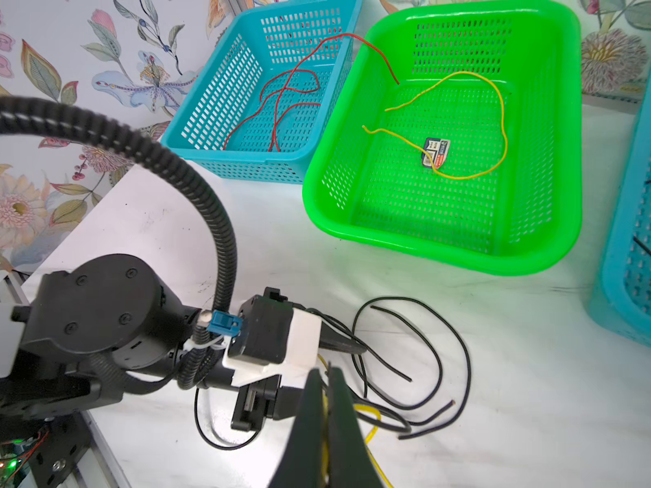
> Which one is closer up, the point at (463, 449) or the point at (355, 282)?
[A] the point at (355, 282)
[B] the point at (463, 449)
B
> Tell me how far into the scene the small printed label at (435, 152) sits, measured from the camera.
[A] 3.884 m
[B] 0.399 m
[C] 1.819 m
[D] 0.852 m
B
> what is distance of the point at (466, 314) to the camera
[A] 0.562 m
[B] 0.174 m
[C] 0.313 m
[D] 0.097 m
C
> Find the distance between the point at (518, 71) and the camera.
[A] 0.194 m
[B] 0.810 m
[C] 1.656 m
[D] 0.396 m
D
